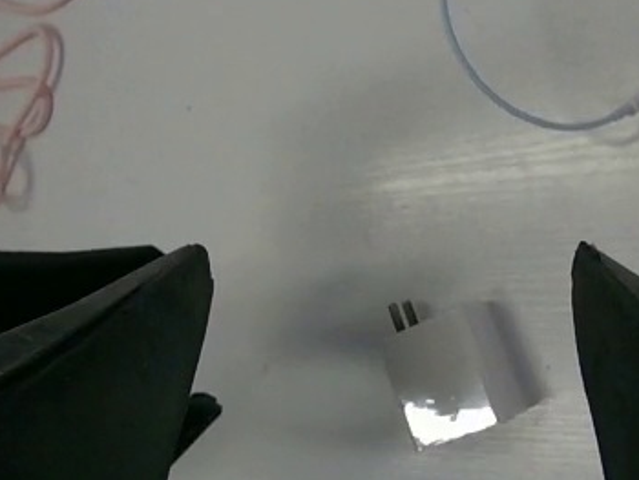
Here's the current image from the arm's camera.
[request] Tell me which way the white charger block seen at (460, 380) should move sideways to be centred in the frame.
[reply] Left
[request] Assess: does a 3 cm forward motion of the gripper leave the fingertips short of the white charger block seen at (460, 380)? (yes/no)
[reply] Yes
